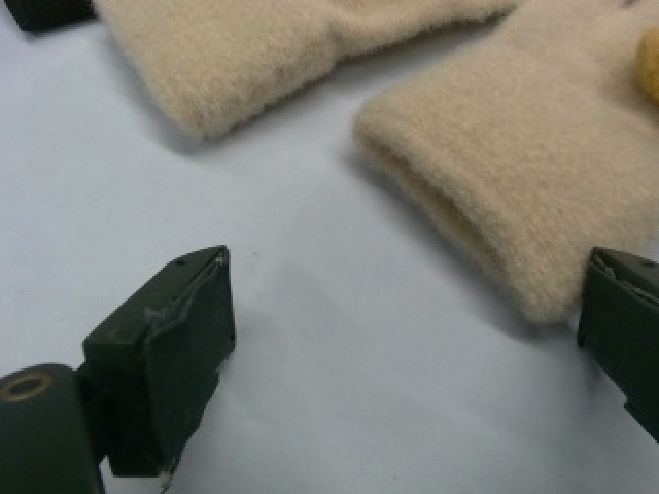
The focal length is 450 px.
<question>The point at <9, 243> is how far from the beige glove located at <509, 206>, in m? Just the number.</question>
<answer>0.124</answer>
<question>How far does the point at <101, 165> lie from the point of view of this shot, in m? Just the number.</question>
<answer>0.132</answer>
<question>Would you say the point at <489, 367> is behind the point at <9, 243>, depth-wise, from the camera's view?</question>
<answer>no</answer>
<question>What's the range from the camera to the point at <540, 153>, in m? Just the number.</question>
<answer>0.101</answer>
